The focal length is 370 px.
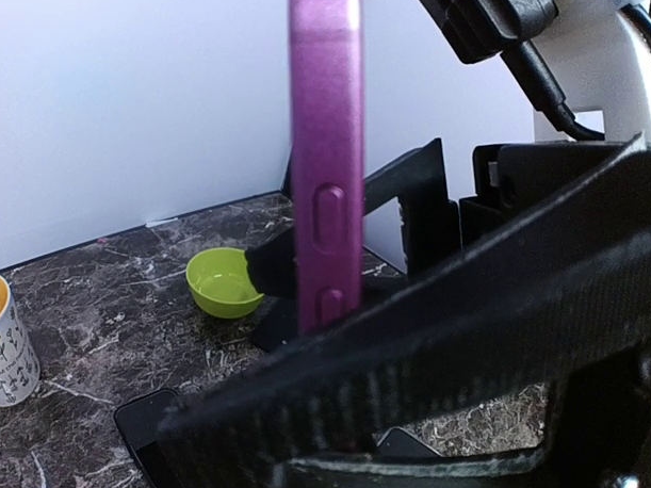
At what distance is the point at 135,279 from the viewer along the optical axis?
473 mm

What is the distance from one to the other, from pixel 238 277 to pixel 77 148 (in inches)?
12.34

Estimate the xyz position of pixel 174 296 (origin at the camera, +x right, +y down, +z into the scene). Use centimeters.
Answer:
(-20.8, 7.3, 47.1)

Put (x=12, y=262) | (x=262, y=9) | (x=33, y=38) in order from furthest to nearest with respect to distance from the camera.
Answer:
(x=262, y=9) > (x=12, y=262) > (x=33, y=38)

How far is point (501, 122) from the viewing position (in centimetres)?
54.2

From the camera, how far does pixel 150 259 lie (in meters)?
0.516

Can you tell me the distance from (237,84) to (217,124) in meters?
0.081

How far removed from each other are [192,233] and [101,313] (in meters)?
0.231

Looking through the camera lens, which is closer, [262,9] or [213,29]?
[213,29]

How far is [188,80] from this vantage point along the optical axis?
0.529m

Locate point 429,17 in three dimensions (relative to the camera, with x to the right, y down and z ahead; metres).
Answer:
(0.191, -0.412, 0.561)

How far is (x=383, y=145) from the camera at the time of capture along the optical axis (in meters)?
0.712

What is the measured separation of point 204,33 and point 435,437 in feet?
2.192

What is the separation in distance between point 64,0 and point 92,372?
0.460m

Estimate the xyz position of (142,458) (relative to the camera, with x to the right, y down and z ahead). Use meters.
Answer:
(-0.169, 0.199, 0.269)

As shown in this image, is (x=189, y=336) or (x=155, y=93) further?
(x=155, y=93)

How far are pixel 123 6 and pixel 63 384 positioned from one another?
48.6 cm

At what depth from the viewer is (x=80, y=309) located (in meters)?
0.397

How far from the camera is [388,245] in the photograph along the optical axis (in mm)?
728

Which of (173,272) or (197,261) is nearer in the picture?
(197,261)

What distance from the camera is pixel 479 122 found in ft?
1.858

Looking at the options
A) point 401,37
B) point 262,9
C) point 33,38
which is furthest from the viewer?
point 401,37

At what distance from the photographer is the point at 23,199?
40.3 cm
